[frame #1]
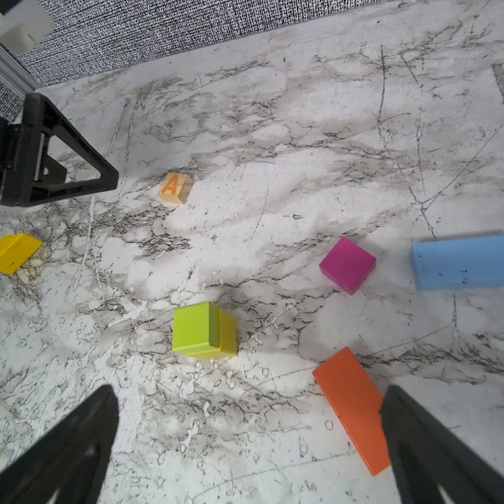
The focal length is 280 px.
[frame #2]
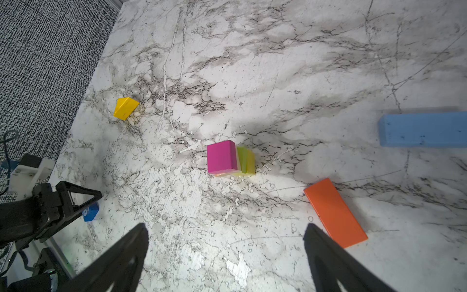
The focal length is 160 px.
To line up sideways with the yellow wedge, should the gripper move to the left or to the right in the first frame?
Left.
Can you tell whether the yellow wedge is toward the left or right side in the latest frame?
Left.
